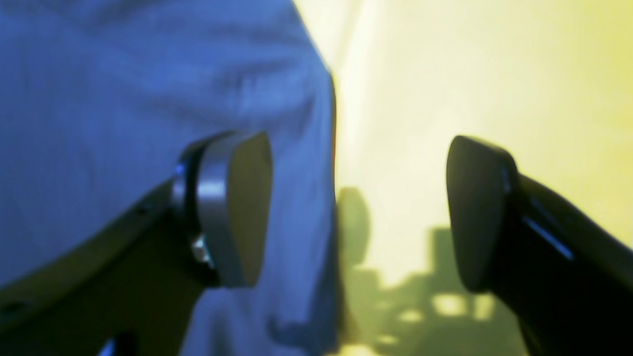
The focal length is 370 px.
Can you tell how far the spot at <596, 188> is from the camera?
=> Its depth is about 22.6 cm.
Can you tell how far the spot at <88, 207> is from the camera?
=> Its depth is about 23.7 cm.
Can you tell how far the spot at <435, 71> is from the camera?
=> Its depth is about 23.6 cm.
